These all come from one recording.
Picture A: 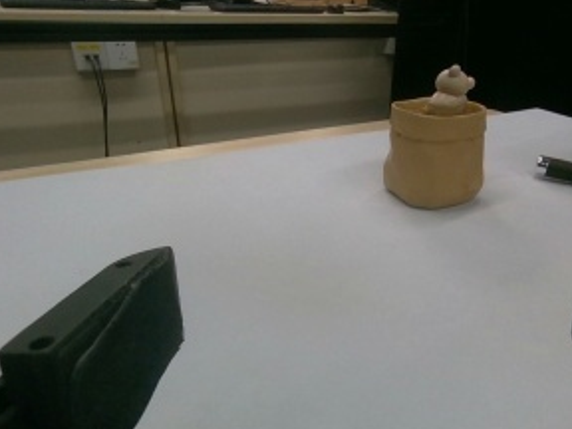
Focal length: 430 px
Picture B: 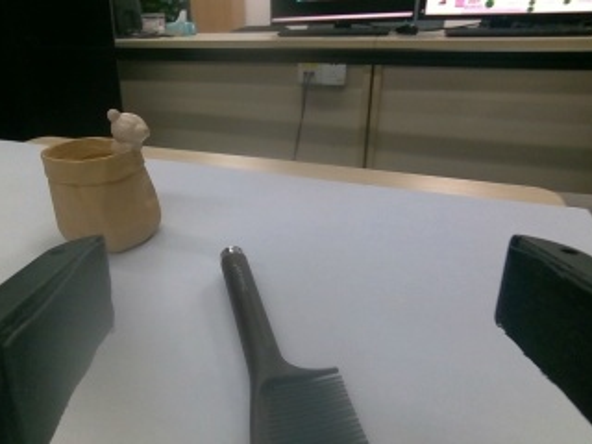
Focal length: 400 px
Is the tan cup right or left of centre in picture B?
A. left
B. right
A. left
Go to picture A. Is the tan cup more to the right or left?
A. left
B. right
B. right
